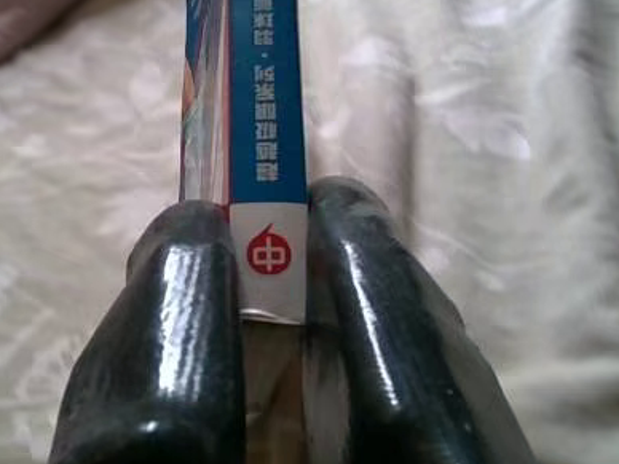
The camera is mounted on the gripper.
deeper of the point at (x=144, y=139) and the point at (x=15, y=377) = The point at (x=144, y=139)
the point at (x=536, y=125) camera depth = 27.8 cm
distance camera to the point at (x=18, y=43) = 41.2 cm
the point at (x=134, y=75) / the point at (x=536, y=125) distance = 22.4 cm
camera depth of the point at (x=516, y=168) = 26.4 cm
